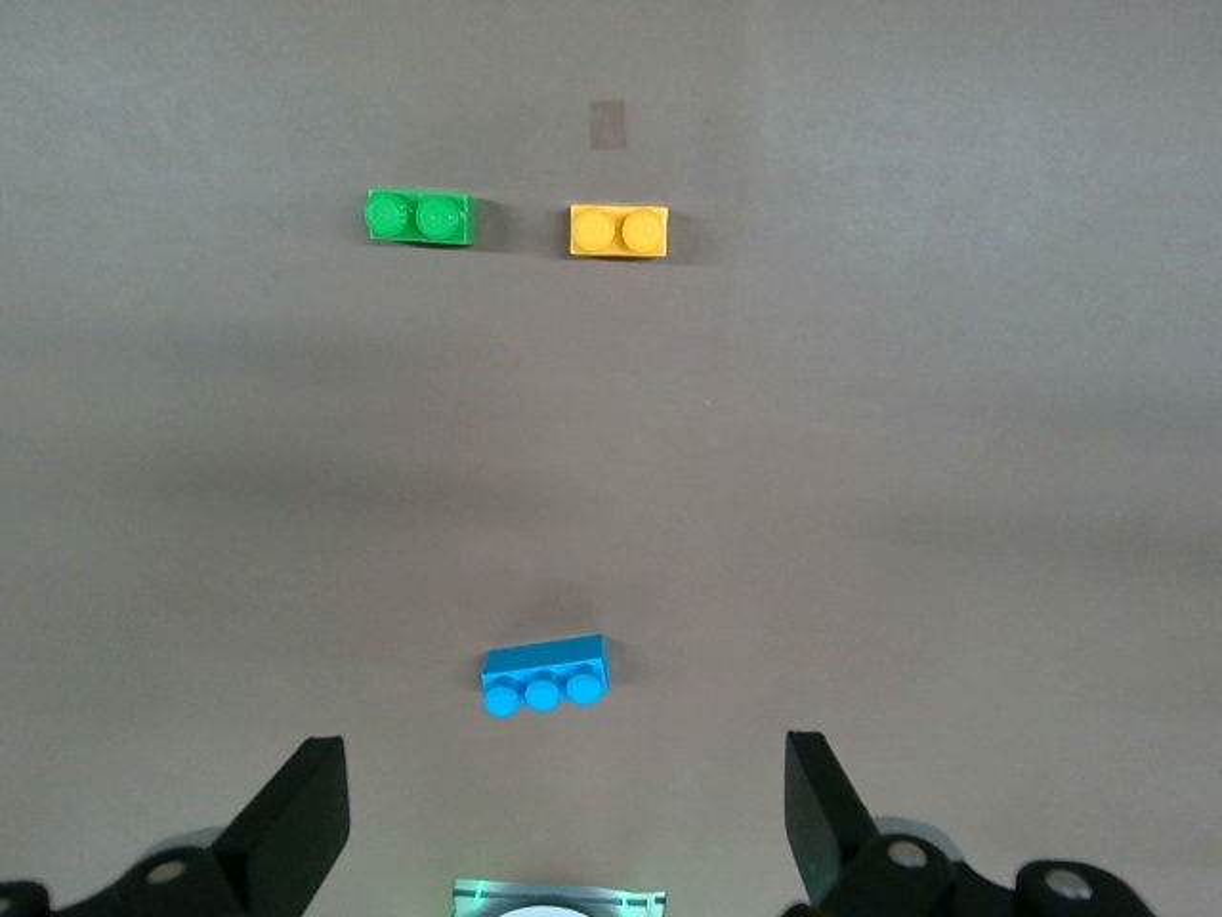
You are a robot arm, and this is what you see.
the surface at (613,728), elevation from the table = 0.0 in
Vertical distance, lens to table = 21.2 in
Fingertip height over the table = 15.7 in
